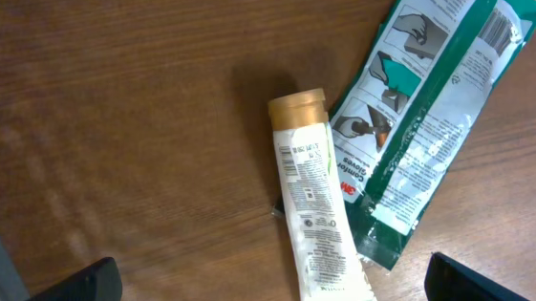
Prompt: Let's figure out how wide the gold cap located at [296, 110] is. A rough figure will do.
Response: Around 26 mm, I'd say.

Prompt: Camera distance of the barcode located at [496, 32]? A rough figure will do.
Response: Close to 294 mm.

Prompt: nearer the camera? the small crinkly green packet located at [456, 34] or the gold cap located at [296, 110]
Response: The gold cap is in front.

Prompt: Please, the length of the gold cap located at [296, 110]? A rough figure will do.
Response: 43 mm, roughly.

